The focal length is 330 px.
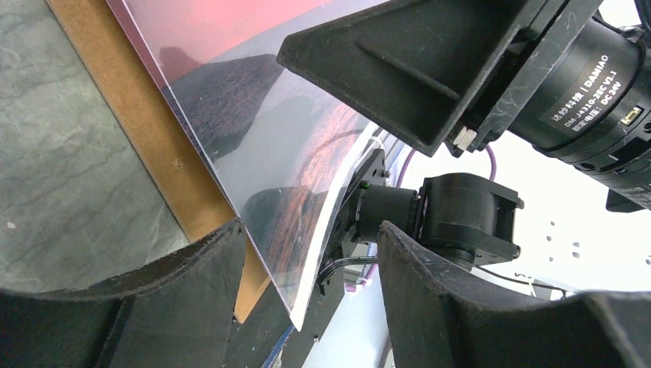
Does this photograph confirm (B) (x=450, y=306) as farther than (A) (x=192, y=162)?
No

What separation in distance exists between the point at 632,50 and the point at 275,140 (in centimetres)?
18.3

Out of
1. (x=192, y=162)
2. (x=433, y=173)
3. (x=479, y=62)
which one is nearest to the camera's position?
(x=479, y=62)

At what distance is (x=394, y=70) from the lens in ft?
0.436

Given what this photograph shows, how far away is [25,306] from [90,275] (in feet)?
0.325

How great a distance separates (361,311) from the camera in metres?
0.446

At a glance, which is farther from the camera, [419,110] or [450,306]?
[419,110]

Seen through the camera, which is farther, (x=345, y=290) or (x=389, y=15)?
(x=345, y=290)

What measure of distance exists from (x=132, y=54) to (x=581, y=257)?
0.376m

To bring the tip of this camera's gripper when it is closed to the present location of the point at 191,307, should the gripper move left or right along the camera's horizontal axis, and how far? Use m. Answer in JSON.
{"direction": "left", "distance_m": 0.029}

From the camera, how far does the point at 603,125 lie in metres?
0.140

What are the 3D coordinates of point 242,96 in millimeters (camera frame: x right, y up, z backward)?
(-47, 51, -187)

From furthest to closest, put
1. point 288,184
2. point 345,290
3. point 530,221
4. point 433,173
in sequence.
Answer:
point 433,173
point 345,290
point 530,221
point 288,184

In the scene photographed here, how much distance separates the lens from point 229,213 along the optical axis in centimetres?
19.0

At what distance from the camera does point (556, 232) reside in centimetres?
31.2

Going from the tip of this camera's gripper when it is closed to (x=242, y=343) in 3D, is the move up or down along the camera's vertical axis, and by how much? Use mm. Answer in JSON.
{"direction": "down", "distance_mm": 86}

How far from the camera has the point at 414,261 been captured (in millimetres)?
94

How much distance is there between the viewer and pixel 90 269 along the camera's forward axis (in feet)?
0.408

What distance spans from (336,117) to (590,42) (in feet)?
0.640

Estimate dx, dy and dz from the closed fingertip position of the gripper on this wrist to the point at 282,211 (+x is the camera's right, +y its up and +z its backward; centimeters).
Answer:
(-2.4, -0.1, -8.6)

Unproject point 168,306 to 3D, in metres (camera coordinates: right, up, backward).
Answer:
(-0.036, -0.027, -0.075)

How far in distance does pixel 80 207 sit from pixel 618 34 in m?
0.224

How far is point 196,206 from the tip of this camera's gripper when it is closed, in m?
0.062

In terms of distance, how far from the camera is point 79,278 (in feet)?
0.399

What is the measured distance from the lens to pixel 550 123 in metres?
0.146

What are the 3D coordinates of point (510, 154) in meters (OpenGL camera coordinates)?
(0.304, 0.052, -0.540)

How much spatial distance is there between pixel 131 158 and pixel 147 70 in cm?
3.7
